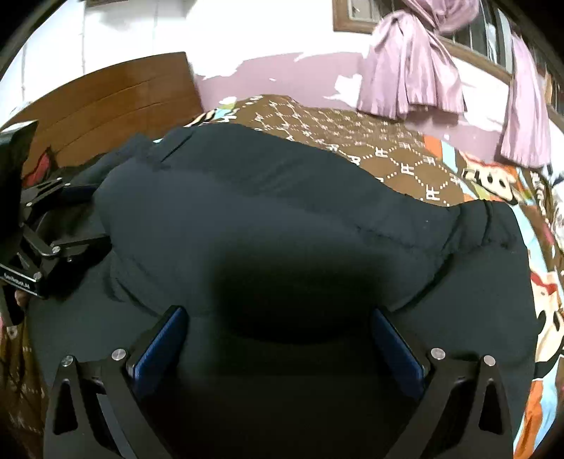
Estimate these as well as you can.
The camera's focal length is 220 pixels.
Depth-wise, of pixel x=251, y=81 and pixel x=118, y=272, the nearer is pixel x=118, y=272.
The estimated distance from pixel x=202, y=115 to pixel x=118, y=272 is 101 cm.
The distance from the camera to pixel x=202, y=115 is 86 cm.
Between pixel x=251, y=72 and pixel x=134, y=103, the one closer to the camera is pixel x=134, y=103.
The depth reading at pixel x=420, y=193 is 30 cm.
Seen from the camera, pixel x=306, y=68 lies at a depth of 78 cm.
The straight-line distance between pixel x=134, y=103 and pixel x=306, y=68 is 85 cm.
